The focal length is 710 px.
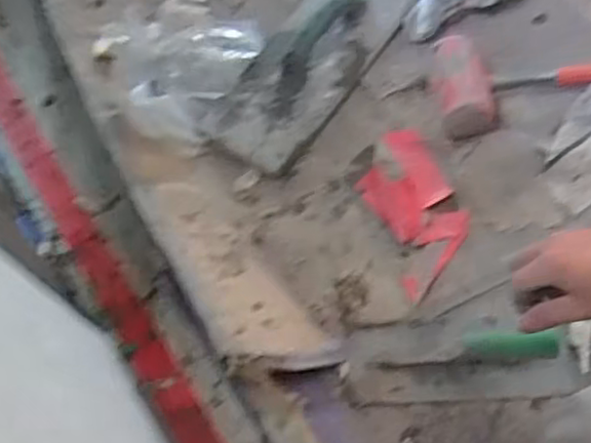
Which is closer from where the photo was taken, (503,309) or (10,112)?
(503,309)

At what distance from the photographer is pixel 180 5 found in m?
1.10

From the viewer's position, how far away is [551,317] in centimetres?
65.4

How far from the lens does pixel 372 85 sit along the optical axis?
99.9 centimetres

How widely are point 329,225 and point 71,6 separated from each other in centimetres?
52.9

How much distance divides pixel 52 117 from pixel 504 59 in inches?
24.94

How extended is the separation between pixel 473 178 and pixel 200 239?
348 millimetres

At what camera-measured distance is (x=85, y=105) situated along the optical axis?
3.389 feet

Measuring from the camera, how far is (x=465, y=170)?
0.90 meters

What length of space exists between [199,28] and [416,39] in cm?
31.0

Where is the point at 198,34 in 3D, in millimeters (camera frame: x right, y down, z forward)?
(-132, -263, 1064)

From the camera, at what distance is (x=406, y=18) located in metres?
1.04

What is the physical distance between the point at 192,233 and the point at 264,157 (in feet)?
0.49

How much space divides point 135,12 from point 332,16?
29.8 cm

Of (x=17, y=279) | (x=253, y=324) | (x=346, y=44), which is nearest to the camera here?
(x=17, y=279)

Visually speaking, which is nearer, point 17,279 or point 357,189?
point 17,279

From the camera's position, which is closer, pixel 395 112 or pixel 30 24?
pixel 395 112

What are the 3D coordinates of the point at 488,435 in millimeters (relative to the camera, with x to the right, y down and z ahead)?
(214, 238, 753)

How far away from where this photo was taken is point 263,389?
0.74 metres

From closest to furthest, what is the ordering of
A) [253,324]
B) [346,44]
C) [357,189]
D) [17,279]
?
[17,279] → [253,324] → [357,189] → [346,44]

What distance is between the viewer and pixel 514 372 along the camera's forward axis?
77.3cm

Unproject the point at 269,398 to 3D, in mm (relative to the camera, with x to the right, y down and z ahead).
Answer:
(-27, 185, 742)

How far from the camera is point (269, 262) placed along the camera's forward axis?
2.908 feet
